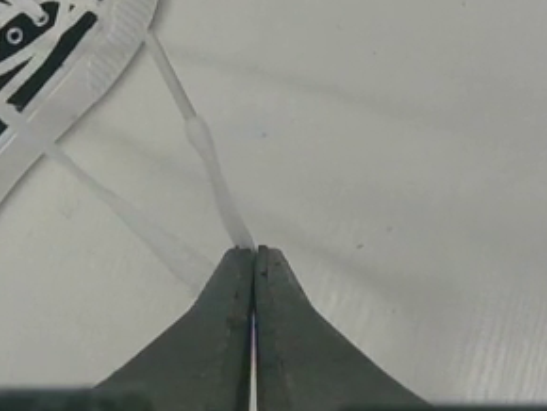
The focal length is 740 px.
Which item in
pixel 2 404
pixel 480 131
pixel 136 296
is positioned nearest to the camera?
pixel 2 404

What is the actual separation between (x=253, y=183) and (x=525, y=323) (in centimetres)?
14.9

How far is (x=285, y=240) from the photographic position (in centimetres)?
37.7

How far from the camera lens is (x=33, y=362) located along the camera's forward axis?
15.56 inches

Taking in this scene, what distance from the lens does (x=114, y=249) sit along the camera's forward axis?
15.60 inches

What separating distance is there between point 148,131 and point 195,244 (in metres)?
0.069

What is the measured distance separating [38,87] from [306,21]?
145 mm

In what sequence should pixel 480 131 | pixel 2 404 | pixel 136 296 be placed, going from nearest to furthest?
pixel 2 404, pixel 480 131, pixel 136 296

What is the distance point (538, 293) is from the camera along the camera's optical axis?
34.7 cm

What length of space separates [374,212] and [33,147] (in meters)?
0.181

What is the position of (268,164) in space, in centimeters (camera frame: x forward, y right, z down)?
(38.6, -0.3, -2.1)

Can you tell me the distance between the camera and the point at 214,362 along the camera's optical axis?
3.47 inches

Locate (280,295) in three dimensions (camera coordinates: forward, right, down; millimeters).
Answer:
(118, 1, 14)

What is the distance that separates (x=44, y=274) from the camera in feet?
1.320

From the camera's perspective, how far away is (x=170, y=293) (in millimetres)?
386

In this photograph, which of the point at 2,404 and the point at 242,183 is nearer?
the point at 2,404

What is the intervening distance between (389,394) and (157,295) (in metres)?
0.317

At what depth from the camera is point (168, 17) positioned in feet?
1.354

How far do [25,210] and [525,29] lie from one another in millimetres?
284

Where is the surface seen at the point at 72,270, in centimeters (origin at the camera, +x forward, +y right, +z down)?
(39.9, -10.9, 3.5)

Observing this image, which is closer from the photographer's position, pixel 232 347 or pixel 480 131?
pixel 232 347

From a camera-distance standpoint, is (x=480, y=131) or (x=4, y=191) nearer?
(x=480, y=131)

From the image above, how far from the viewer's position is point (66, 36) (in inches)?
14.67
